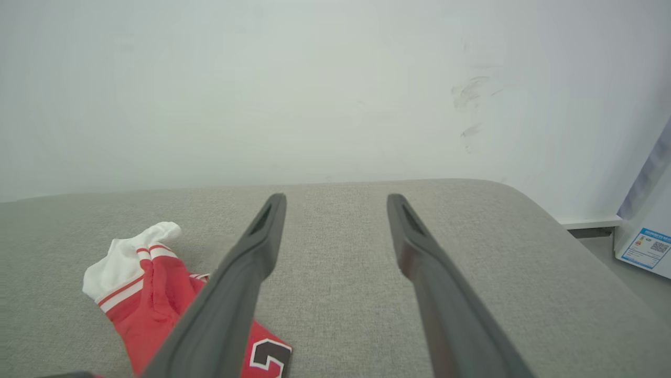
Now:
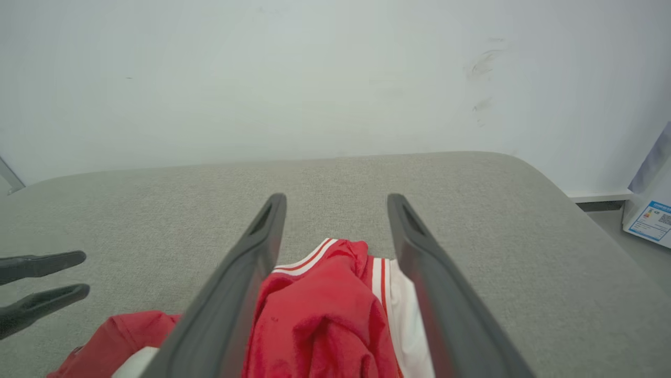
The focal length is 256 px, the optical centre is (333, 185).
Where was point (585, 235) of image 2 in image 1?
[588, 274]
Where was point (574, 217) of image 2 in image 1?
[574, 253]
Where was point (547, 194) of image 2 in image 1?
[543, 227]
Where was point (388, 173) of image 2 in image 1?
[375, 202]
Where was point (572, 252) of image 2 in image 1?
[577, 295]
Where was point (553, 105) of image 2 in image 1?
[540, 132]
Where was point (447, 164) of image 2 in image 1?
[437, 192]
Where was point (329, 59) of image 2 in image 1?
[315, 82]
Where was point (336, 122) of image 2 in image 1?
[322, 145]
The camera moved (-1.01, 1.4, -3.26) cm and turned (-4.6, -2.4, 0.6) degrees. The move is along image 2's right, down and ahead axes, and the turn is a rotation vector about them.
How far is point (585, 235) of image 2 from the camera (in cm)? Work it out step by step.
Match in image 1: (588, 274)
Lens distortion: too large to triangulate
Depth by eye ≈ 29.9 cm
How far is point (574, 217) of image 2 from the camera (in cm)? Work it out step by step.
Match in image 1: (574, 253)
Lens distortion: too large to triangulate
Depth by eye ≈ 32.6 cm
